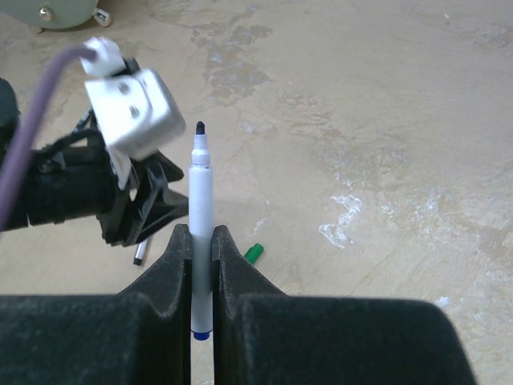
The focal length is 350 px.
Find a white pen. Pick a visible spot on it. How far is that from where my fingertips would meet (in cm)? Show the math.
Where the fingertips would meet: pixel (203, 232), depth: about 15.0 cm
White pen: pixel (201, 225), depth: about 12.6 cm
Ahead = object depth - fingertip depth = 12.6 - 15.0 = -2.4 cm
Right of the fingertips: about 0.0 cm
Down from the fingertips: about -0.5 cm
Distance = sqrt(ahead^2 + right^2 + down^2) = sqrt((-2.4)^2 + 0.0^2 + (-0.5)^2) = 2.5 cm
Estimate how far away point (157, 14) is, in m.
0.586
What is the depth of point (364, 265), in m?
0.351
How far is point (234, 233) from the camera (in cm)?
40.3
